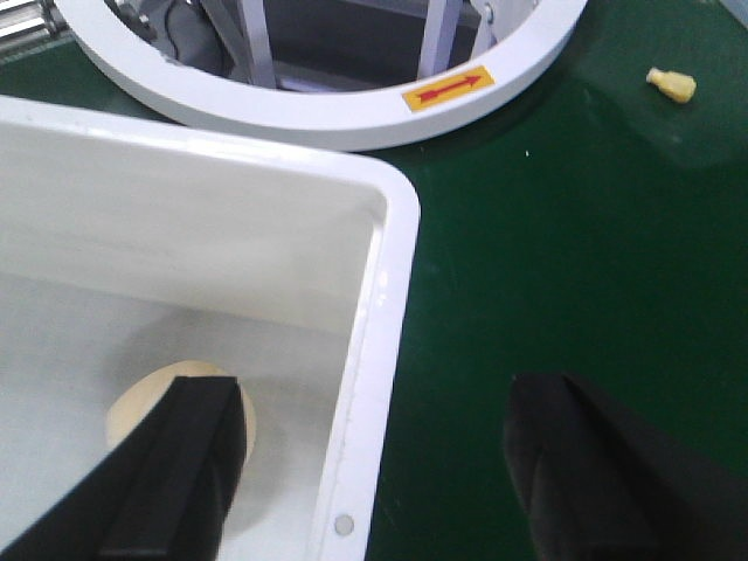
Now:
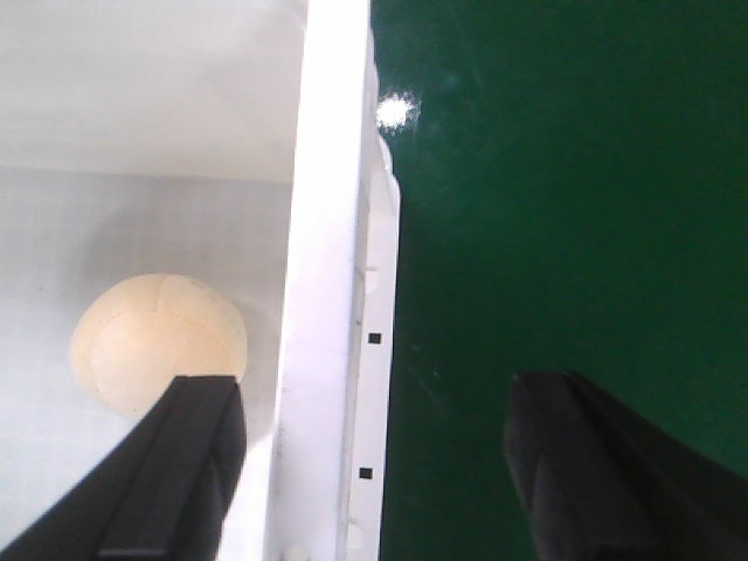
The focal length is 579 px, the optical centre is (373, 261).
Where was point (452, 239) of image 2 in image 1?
[423, 389]
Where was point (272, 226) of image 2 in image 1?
[283, 356]
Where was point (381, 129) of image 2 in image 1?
hidden
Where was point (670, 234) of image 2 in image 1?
hidden
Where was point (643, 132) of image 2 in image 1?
[571, 329]
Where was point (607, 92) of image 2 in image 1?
[546, 296]
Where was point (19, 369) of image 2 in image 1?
[36, 449]
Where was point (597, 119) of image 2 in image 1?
[538, 315]
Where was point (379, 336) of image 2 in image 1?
hidden
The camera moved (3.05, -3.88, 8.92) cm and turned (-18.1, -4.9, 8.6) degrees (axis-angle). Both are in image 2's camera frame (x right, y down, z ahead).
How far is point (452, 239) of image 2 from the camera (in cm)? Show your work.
In image 1: (423, 389)
Lens distortion: small
Without the rotation = (423, 389) rotated by (18.1, 4.9, -8.6) degrees = (477, 192)
Parallax in y = 192 - 239 = -47 px
Pixels from centre = 192 - 261 = -69 px
Depth = (focal length × move down - pixels from centre × move ahead) / parallax = (579 × (-3.88) - (-69) × 8.92) / (-47) = (-2246.52 - (-615.48)) / (-47) = -1631.04 / (-47) = 34.7 cm
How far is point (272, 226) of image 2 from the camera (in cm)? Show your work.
In image 1: (283, 356)
Lens distortion: small
Without the rotation = (283, 356) rotated by (18.1, 4.9, -8.6) degrees = (335, 181)
Parallax in x = 335 - 272 = 63 px
Pixels from centre = 335 - 373 = -38 px
Depth = (focal length × move right - pixels from centre × move ahead) / parallax = (579 × 3.05 - (-38) × 8.92) / 63 = (1765.95 - (-338.96)) / 63 = 2104.91 / 63 = 33.4 cm
